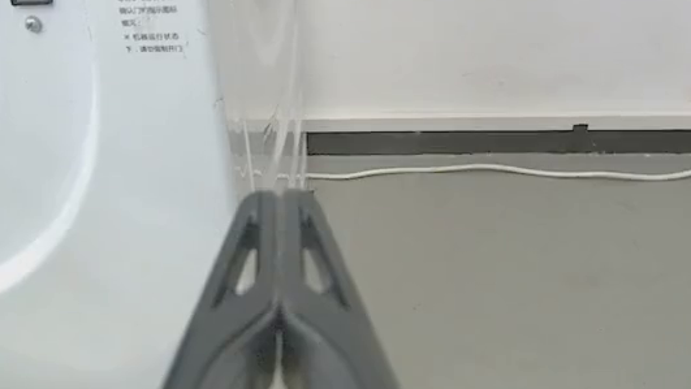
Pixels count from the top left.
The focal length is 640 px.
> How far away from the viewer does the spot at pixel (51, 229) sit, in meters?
0.400
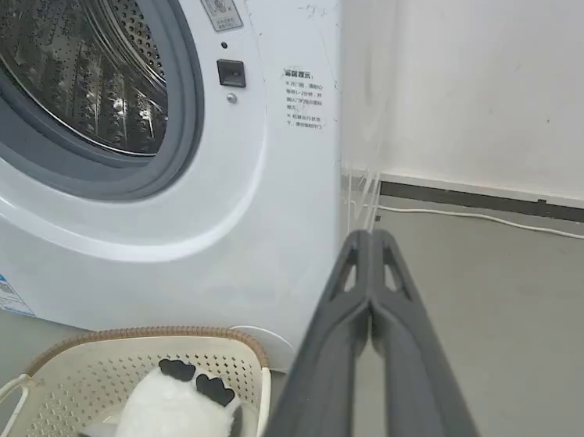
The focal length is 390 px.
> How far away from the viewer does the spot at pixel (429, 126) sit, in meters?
0.818
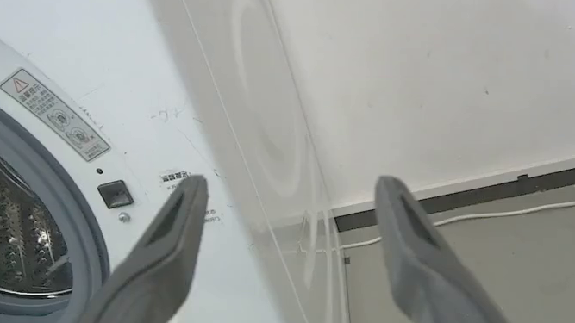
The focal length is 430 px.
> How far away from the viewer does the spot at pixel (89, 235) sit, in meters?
0.352
